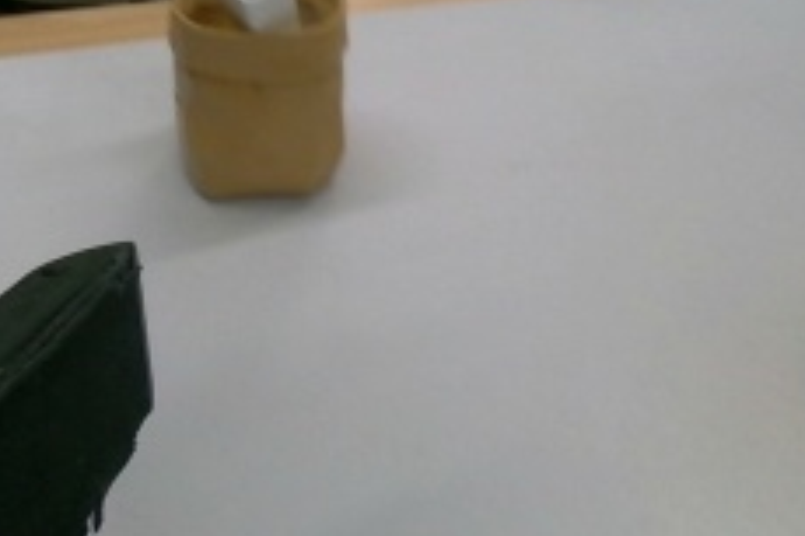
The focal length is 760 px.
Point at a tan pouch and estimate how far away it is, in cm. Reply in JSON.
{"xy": [257, 78], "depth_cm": 27.0}
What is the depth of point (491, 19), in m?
0.479
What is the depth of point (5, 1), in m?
1.742
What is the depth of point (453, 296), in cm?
28.1
